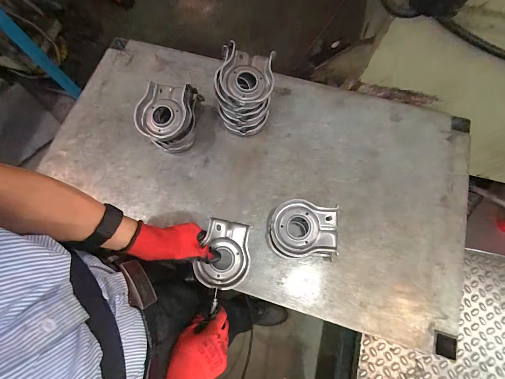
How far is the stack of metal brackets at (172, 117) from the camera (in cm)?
54.1
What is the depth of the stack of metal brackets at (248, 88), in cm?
52.7
